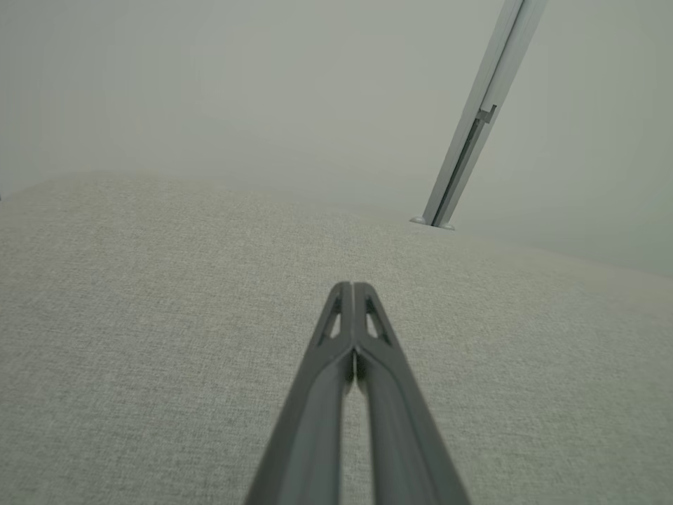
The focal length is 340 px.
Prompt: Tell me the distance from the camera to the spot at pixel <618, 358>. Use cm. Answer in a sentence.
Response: The spot at pixel <618, 358> is at a depth of 27.3 centimetres.

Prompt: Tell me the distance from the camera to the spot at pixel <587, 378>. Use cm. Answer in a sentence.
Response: The spot at pixel <587, 378> is at a depth of 24.5 centimetres.

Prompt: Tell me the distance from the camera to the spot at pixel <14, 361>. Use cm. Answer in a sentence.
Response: The spot at pixel <14, 361> is at a depth of 18.6 centimetres.

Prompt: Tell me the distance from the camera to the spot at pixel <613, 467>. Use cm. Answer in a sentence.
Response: The spot at pixel <613, 467> is at a depth of 18.8 centimetres.

